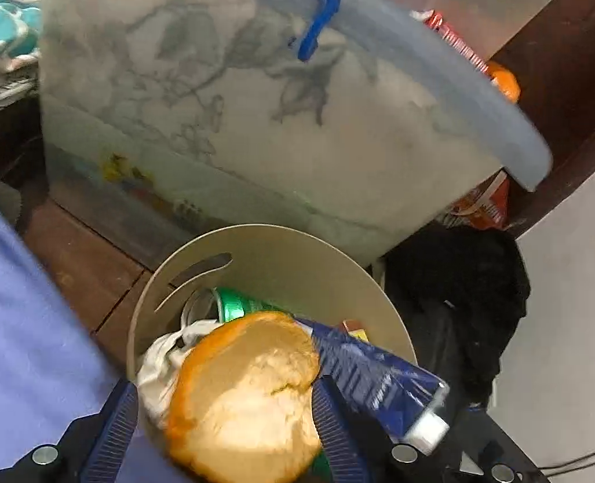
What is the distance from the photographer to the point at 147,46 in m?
0.21

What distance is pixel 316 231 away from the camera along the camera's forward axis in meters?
0.29

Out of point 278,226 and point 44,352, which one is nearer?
point 44,352

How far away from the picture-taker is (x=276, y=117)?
22.6 centimetres

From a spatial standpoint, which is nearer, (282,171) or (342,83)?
(342,83)

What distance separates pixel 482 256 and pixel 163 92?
2.244 feet

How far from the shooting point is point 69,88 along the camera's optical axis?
0.847 feet

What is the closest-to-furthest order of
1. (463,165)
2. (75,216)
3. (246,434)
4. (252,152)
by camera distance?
(246,434)
(463,165)
(252,152)
(75,216)

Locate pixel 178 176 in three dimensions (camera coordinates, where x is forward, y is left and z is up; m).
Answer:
(0.285, 0.098, 0.057)

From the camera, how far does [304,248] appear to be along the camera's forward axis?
10.89 inches

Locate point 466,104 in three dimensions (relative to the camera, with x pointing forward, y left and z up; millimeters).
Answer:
(174, -97, 78)

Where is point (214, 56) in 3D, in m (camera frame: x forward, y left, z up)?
(0.207, 0.048, 0.123)

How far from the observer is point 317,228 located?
0.28 m

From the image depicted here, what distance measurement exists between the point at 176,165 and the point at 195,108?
0.06 metres

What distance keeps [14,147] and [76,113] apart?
0.15m

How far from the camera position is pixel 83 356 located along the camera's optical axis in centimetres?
13.2

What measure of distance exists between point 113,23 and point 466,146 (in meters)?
0.26

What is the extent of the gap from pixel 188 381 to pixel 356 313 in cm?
18.8

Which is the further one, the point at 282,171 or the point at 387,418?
the point at 282,171

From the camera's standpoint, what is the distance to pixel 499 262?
686mm

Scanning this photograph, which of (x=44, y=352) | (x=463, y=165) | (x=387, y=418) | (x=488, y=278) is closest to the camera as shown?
(x=44, y=352)

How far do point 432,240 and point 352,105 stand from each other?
1.897 ft

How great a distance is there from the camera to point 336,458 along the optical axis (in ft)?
0.28
